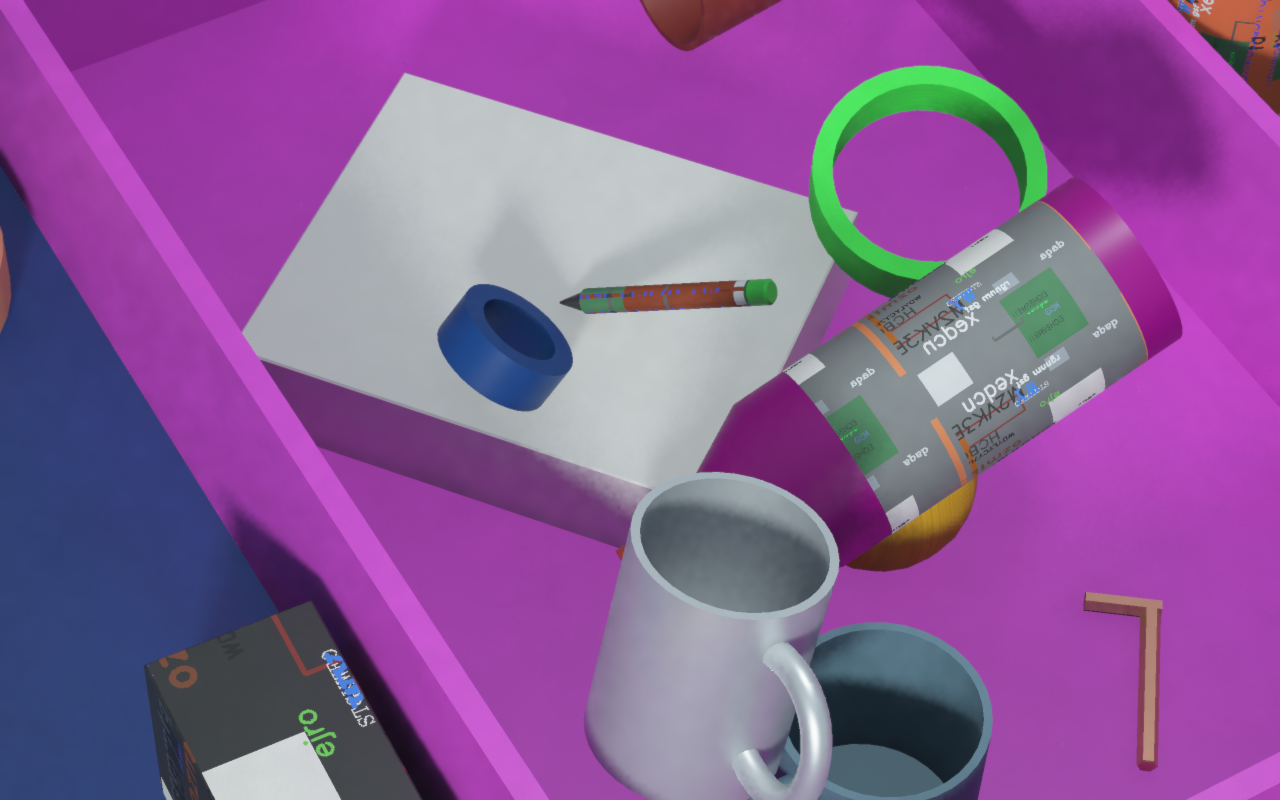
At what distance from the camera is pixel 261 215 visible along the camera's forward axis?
53.51 inches

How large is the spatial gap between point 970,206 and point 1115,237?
0.24 meters

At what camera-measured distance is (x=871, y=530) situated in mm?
1145

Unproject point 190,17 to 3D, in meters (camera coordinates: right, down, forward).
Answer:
(-0.194, -0.165, 1.423)

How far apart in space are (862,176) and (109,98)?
320 mm

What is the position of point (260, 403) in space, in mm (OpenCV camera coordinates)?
(-132, 1, 1145)

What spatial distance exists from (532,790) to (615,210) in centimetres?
32.8

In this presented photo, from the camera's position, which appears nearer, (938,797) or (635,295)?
(938,797)

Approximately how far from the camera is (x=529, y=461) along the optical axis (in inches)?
48.69

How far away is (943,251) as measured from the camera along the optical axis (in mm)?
1359

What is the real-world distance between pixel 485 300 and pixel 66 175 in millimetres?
177

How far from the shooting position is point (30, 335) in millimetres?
1319

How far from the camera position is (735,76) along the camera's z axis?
4.657ft

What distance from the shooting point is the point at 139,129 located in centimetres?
138.8

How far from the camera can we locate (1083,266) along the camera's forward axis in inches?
44.83

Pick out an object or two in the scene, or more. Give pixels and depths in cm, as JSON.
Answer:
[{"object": "mug", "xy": [705, 665], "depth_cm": 103.8}]

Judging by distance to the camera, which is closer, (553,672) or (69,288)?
(553,672)

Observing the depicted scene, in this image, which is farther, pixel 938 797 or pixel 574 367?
pixel 574 367
